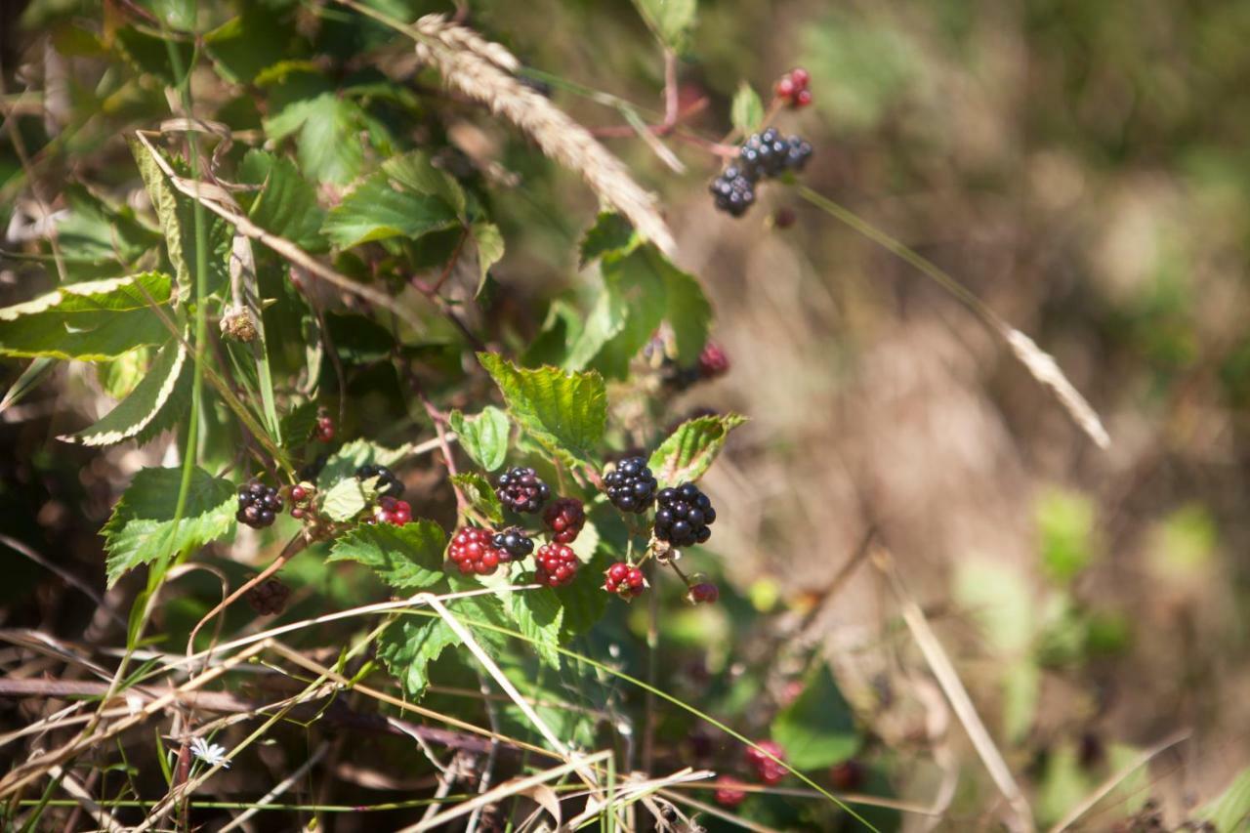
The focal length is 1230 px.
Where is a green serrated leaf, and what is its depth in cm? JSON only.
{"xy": [385, 214], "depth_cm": 35.7}
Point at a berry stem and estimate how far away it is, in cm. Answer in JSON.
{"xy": [250, 584], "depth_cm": 33.6}
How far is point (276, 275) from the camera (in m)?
0.359
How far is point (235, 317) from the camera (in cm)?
32.9
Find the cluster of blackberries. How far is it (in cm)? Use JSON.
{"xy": [757, 168], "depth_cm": 38.0}
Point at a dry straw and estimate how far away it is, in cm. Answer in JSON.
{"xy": [535, 120], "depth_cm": 36.3}
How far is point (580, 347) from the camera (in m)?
0.385
